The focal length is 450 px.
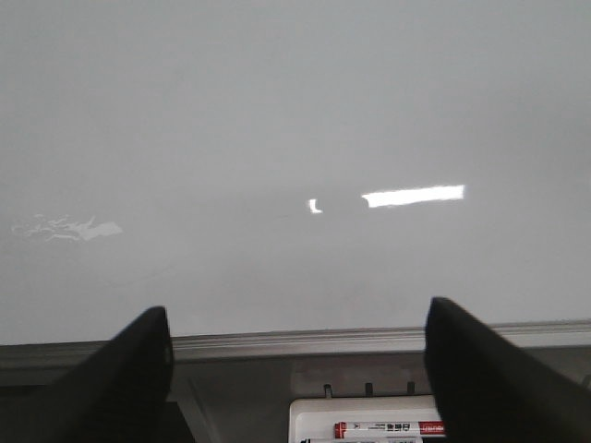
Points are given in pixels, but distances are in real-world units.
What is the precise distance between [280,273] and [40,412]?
0.28m

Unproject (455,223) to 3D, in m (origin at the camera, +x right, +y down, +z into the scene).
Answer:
(0.113, 0.009, 0.328)

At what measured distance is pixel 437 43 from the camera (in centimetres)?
32.0

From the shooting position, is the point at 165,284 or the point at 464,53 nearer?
the point at 464,53

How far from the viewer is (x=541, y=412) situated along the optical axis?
0.07m

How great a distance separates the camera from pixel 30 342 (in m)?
0.37

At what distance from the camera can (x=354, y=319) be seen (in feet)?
1.11

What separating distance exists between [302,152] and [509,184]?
14.9 cm

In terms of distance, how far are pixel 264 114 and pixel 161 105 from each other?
8.0 cm

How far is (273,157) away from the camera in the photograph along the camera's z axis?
0.34 meters

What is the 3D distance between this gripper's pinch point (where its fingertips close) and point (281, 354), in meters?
0.24

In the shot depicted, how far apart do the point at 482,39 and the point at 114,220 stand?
11.88 inches

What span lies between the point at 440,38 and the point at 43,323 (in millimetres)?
371

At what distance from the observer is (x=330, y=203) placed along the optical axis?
1.103 feet

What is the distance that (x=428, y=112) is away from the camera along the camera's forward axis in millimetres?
324

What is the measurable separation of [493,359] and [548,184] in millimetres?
278

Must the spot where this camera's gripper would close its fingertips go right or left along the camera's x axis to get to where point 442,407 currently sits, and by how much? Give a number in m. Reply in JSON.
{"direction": "right", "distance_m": 0.033}

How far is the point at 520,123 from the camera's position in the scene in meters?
0.32

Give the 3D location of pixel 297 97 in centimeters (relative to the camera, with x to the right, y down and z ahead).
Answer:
(-0.1, -8.4, 33.3)

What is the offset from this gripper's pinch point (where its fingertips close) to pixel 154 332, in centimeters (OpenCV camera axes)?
(-3.3, -0.5, -1.6)

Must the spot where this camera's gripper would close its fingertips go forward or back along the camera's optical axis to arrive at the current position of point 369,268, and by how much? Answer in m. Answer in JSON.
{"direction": "forward", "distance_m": 0.219}

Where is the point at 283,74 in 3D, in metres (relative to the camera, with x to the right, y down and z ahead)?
(-0.012, -0.101, 0.333)

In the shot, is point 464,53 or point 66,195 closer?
point 464,53

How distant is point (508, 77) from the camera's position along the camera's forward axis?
0.32 metres
